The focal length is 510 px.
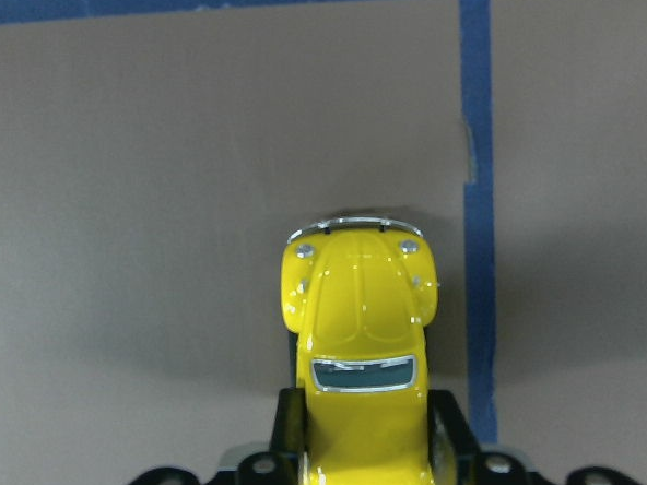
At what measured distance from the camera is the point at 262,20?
0.528 feet

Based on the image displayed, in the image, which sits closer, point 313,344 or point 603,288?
point 313,344

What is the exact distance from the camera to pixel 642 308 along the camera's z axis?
0.579ft

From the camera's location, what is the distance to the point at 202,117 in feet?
0.54

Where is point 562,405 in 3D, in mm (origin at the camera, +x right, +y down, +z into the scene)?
(86, 59, 182)

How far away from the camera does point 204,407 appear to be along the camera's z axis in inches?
7.11

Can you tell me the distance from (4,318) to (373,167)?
13.7cm

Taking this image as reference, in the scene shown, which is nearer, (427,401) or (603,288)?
(427,401)

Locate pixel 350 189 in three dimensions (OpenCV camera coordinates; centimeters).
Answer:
(0.9, -1.8, 16.9)

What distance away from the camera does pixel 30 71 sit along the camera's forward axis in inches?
6.40

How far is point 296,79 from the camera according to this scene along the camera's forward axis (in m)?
0.16

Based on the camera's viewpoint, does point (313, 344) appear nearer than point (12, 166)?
Yes

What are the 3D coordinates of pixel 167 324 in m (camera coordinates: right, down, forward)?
(-0.054, 0.029, 0.176)

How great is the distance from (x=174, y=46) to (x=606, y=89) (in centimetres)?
14.1

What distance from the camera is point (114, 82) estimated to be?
0.16 meters

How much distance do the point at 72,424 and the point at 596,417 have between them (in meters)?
0.19

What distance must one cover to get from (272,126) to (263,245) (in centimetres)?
4.0

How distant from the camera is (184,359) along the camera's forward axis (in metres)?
0.18

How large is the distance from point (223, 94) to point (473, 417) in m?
0.14

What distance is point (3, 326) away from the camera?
17.6 cm

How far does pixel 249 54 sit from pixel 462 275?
10.2 cm
